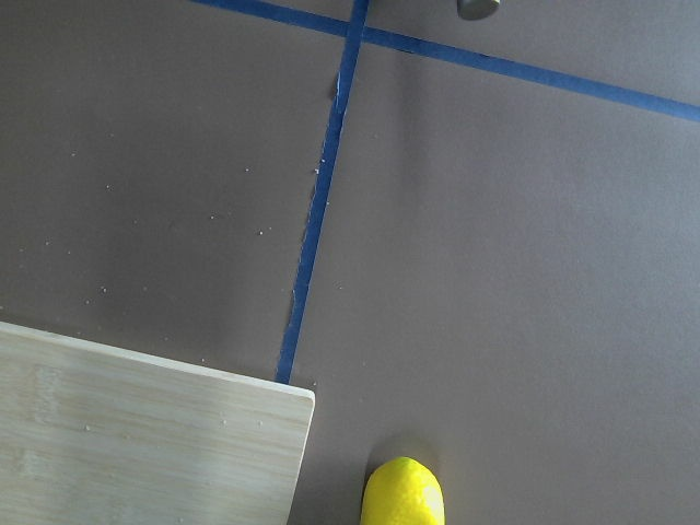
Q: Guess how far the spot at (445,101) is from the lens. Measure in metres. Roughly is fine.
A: That's 0.35 m.
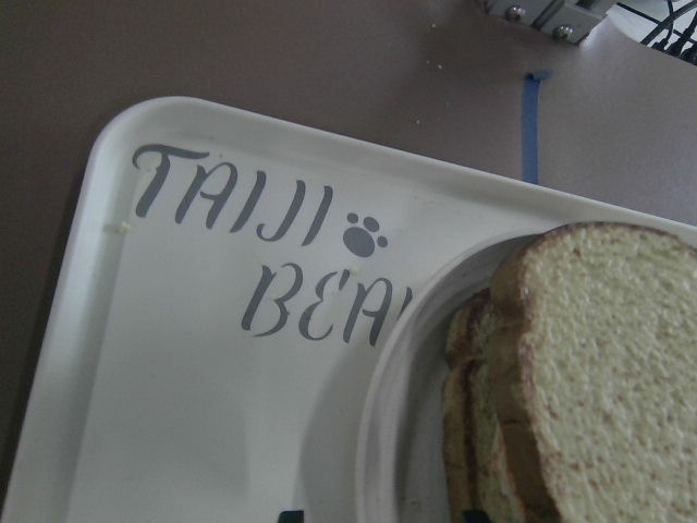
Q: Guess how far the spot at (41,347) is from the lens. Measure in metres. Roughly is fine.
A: That's 0.16 m.
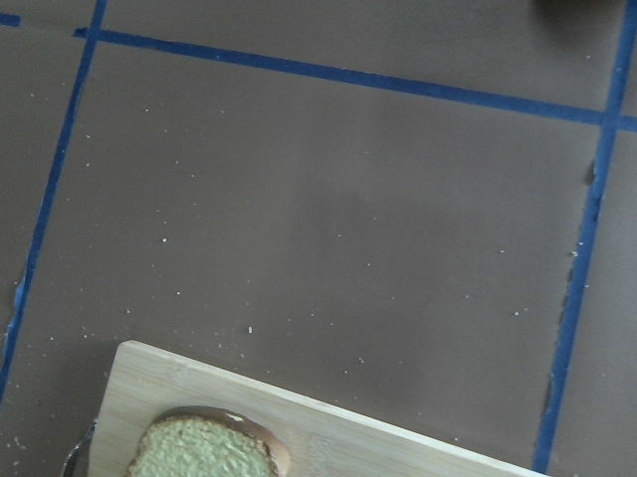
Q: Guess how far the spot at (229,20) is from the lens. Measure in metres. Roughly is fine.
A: That's 0.37 m.
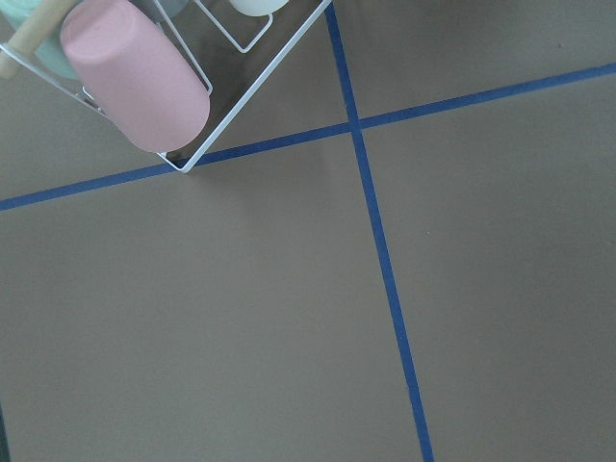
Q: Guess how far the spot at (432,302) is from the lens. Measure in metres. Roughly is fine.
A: That's 0.44 m.
